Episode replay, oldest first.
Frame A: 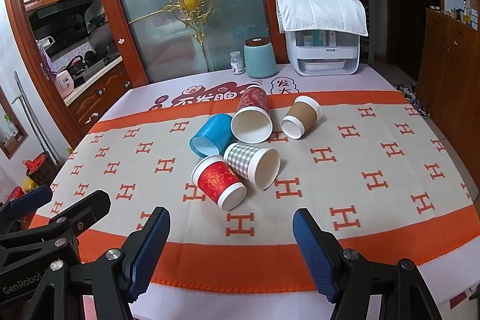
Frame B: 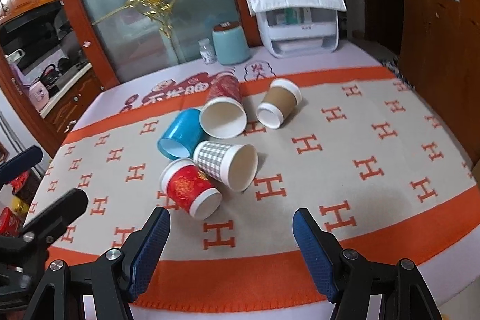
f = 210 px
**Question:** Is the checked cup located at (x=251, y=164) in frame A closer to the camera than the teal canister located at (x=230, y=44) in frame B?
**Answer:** Yep

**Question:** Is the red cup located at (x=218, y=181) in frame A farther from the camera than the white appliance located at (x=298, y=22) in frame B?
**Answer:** Nope

